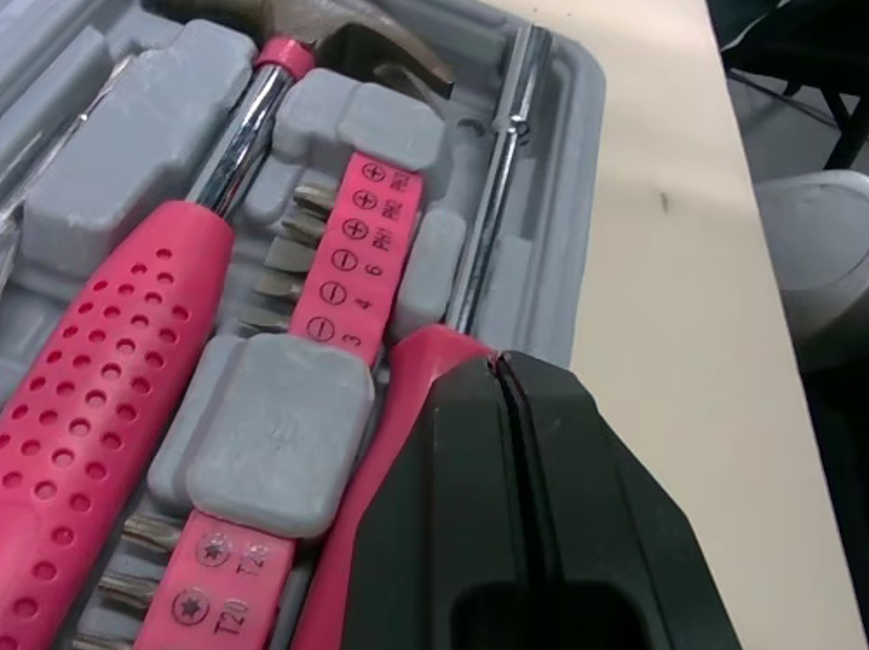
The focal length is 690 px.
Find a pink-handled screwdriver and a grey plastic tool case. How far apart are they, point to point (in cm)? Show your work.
Pink-handled screwdriver: at (4, 560), depth: about 9.1 cm
Grey plastic tool case: at (13, 26), depth: about 13.0 cm
Difference in the image plane: about 9.2 cm
Depth difference = 13.0 - 9.1 = 3.9 cm
Distance = sqrt(difference in the image plane^2 + depth difference^2) = sqrt(9.2^2 + 3.9^2) = 10.0 cm
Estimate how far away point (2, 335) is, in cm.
11.7
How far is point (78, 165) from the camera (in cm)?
12.2
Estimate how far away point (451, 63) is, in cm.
18.5
